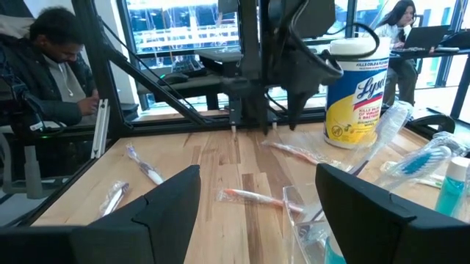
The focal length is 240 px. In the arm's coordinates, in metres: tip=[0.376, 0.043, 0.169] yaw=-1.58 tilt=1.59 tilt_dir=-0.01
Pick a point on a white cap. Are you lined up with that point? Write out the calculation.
White cap: at (451, 174)
Spot straight below the gripper: below the picture
Gap right in the picture ≈ 0.226 m
Gap up in the picture ≈ 0.144 m
Picture right, in the arm's axes = (cos(yaw), sin(yaw)) = (cos(-1.58), sin(-1.58)) = (-0.009, -1.000)
Picture up, in the arm's axes = (-sin(yaw), cos(yaw)) = (1.000, -0.009)
Move = gap right × picture right + gap up × picture up = 0.226 × (-0.009, -1.000) + 0.144 × (1.000, -0.009) = (0.142, -0.227) m
New position = tip + move = (0.376, 0.043) + (0.142, -0.227) = (0.518, -0.184) m
Distance to move = √(0.142² + (-0.227)²) = 0.268 m
Lined up (within 0.02 m)? 0.268 ≥ 0.02, so no
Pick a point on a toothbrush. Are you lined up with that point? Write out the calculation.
Toothbrush: at (418, 165)
Spot straight below the gripper: below the picture
Gap right in the picture ≈ 0.111 m
Gap up in the picture ≈ 0.049 m
Picture right, in the arm's axes = (cos(yaw), sin(yaw)) = (cos(-1.58), sin(-1.58)) = (-0.009, -1.000)
Picture up, in the arm's axes = (-sin(yaw), cos(yaw)) = (1.000, -0.009)
Move = gap right × picture right + gap up × picture up = 0.111 × (-0.009, -1.000) + 0.049 × (1.000, -0.009) = (0.048, -0.111) m
New position = tip + move = (0.376, 0.043) + (0.048, -0.111) = (0.424, -0.068) m
Distance to move = √(0.048² + (-0.111)²) = 0.121 m
Lined up (within 0.02 m)? 0.121 ≥ 0.02, so no
